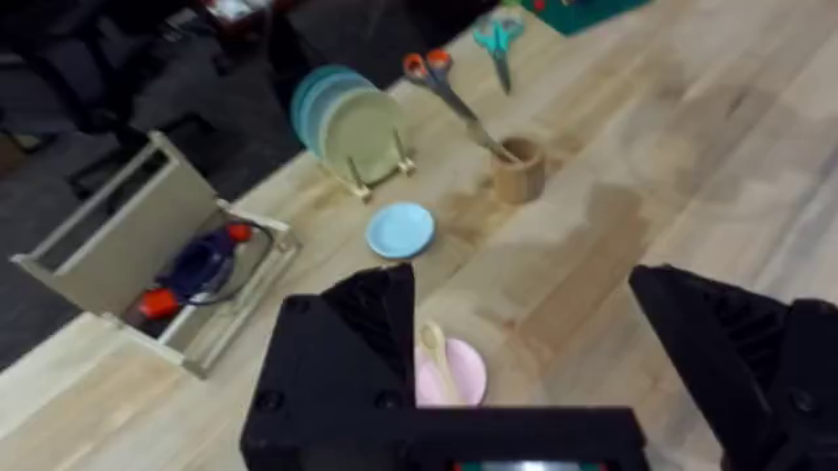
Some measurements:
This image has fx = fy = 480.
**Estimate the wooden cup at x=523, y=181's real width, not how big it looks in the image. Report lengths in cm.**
5.7 cm

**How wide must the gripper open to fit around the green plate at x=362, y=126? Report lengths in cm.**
11.2 cm

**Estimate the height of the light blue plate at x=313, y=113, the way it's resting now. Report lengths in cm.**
12.0 cm

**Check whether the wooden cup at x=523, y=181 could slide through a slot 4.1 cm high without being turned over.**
no

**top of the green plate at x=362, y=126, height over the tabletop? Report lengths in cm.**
11.2 cm

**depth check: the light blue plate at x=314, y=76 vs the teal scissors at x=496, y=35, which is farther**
the teal scissors

